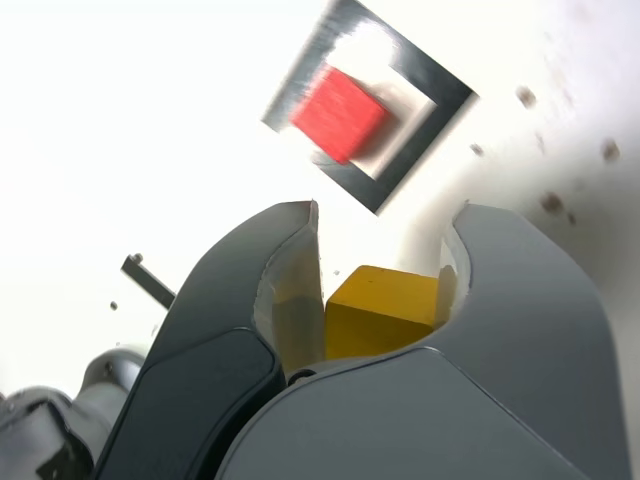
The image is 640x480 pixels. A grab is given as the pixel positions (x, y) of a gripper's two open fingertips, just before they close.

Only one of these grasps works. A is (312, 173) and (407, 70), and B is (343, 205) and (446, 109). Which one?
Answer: A

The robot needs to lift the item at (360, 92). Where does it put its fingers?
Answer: [[311, 86], [386, 150]]

